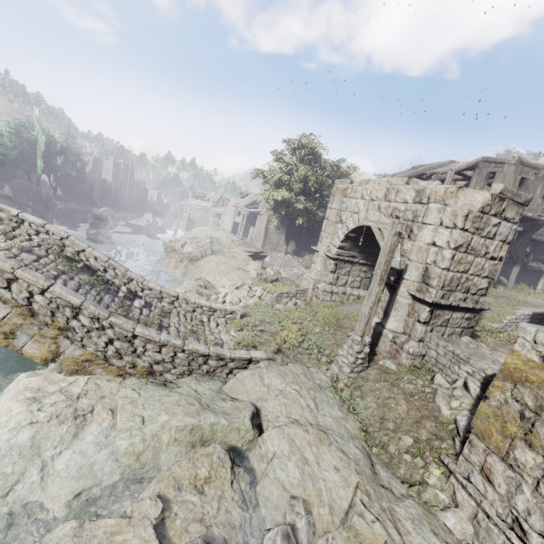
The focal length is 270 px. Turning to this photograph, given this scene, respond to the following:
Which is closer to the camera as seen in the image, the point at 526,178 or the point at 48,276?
the point at 48,276

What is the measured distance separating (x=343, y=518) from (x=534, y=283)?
29.8 metres

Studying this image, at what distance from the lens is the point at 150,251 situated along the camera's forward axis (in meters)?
34.8

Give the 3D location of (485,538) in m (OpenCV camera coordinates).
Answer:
(3.56, 4.44, 4.53)

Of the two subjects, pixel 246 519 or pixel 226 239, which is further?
pixel 226 239

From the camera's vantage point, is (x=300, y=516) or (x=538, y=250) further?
(x=538, y=250)

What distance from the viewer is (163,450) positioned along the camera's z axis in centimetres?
571

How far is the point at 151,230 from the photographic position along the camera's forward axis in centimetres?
5503

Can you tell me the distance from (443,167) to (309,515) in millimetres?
23659

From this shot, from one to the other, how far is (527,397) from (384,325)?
17.3 feet

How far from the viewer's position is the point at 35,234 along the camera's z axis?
360 inches

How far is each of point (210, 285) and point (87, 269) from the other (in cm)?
743

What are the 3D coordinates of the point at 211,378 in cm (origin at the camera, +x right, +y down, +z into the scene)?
(-180, 317, 808)

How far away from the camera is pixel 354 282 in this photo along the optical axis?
47.3 feet

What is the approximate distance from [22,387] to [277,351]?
718 cm

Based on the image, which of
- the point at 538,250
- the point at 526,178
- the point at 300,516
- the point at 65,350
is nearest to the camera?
the point at 300,516

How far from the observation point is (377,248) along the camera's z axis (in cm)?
1395

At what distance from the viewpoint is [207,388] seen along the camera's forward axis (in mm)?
7602

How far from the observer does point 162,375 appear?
7996 millimetres

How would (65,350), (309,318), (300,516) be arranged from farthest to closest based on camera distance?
(309,318), (65,350), (300,516)

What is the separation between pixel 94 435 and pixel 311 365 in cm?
620

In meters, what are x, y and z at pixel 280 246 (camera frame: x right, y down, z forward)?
(1.28, -3.59, 38.94)

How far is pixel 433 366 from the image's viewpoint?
8.59m
